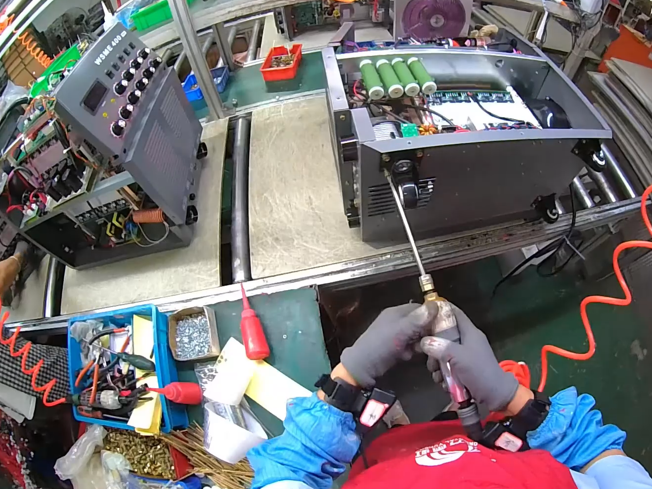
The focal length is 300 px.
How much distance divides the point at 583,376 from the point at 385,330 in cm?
166.8

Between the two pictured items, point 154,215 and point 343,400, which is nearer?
point 343,400

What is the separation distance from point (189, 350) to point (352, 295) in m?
0.650

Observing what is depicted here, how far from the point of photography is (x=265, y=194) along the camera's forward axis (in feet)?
2.602

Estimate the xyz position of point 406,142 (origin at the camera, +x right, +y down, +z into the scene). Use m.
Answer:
(0.112, -0.146, 0.407)

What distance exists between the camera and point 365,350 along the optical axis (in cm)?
36.2

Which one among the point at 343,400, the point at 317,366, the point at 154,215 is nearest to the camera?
the point at 343,400

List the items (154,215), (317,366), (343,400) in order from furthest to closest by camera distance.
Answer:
(154,215)
(317,366)
(343,400)

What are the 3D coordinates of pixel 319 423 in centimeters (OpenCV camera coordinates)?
(-1.6, 21.8, 32.8)

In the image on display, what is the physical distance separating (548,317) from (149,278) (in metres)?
1.758

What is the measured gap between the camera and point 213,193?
0.819m

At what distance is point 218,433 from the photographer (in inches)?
18.49

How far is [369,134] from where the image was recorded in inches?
16.49

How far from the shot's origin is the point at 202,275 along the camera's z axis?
2.362 feet

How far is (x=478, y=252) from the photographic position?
0.682m

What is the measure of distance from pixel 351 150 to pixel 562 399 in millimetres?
476

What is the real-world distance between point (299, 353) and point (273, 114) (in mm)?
737

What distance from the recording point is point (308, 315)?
2.016 ft

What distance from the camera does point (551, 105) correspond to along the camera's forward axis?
0.545m

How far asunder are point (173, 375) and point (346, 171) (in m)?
0.572

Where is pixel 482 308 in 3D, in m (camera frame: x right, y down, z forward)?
(0.770, 0.326, 1.351)
